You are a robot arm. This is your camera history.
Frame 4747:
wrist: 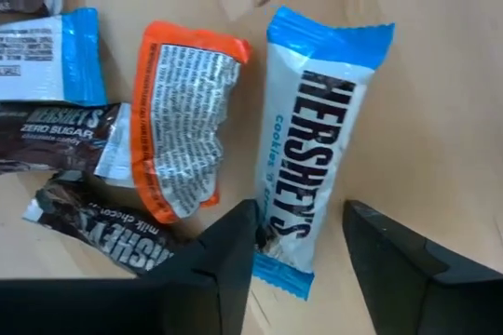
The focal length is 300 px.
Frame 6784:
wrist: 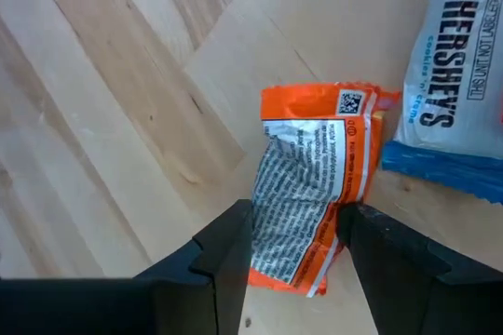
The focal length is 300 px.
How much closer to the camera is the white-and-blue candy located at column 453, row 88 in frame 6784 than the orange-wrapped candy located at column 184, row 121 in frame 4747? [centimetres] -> 2.0 cm
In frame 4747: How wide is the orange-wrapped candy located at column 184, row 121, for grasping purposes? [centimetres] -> 2.5 cm
